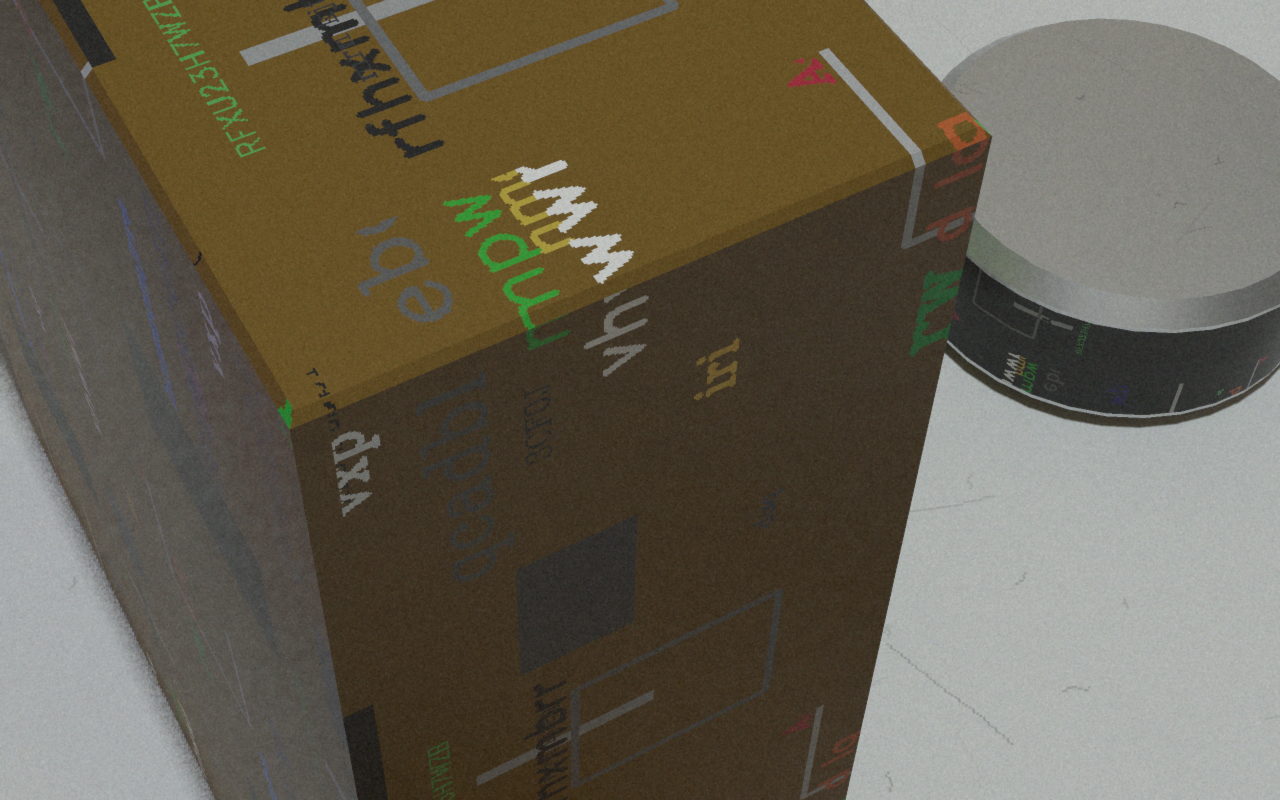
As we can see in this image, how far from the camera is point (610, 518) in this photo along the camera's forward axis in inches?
6.91

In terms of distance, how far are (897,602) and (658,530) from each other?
206 millimetres

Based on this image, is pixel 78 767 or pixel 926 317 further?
pixel 78 767

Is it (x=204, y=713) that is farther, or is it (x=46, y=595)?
(x=46, y=595)

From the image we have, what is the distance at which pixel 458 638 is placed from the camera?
17.7 cm

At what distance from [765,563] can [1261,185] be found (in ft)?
0.779

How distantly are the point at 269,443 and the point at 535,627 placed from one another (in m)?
0.038

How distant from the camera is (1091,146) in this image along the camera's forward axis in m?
0.405

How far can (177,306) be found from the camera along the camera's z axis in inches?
6.64

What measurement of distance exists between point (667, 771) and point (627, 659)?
0.093 ft

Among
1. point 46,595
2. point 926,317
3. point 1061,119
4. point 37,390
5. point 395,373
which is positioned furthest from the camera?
point 1061,119

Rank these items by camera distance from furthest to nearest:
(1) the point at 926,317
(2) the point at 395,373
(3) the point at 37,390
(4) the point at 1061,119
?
(4) the point at 1061,119, (3) the point at 37,390, (1) the point at 926,317, (2) the point at 395,373

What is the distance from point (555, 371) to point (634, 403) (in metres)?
0.011

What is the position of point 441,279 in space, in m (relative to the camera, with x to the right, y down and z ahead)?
(-0.015, -0.009, 0.152)

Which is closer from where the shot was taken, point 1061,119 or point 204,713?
point 204,713

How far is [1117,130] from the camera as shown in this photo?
1.339 ft

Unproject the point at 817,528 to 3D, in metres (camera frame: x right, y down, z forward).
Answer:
(0.017, 0.012, 0.197)

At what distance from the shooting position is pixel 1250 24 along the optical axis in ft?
1.577

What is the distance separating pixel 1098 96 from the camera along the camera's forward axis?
414mm

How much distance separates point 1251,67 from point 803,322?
0.282 m

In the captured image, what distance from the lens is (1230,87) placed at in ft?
1.367

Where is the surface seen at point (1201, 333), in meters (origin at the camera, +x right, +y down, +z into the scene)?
(0.105, -0.012, 0.384)

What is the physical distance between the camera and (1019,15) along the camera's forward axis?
0.481m
